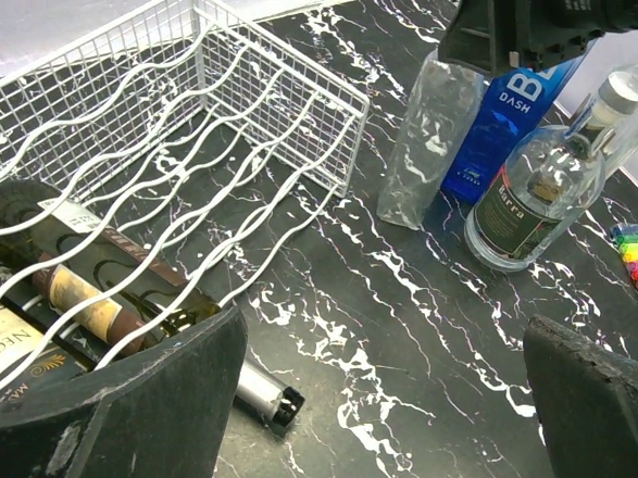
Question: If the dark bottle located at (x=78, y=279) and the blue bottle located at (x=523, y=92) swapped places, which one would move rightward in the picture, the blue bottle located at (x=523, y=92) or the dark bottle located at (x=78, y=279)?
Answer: the dark bottle

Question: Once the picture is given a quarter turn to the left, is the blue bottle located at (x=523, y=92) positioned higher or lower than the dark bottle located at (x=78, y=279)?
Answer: higher

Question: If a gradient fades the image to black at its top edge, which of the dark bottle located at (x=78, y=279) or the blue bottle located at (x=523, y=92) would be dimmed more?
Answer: the blue bottle

